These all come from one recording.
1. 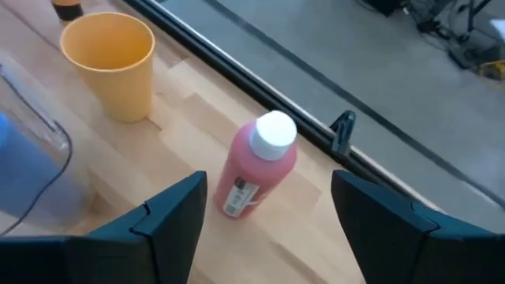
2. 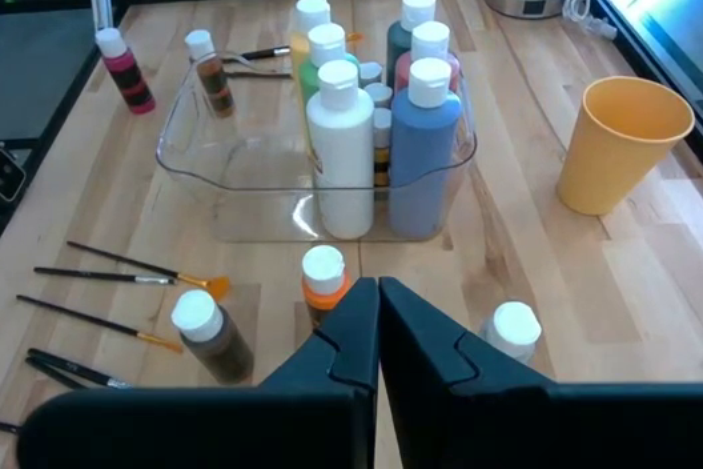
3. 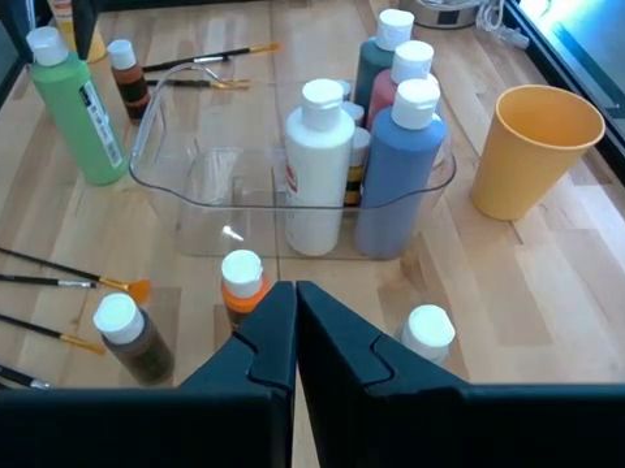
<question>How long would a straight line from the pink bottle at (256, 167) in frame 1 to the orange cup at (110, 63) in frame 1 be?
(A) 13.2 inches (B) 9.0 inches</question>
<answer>(B) 9.0 inches</answer>
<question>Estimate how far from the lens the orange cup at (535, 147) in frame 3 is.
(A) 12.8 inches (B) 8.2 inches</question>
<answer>(A) 12.8 inches</answer>
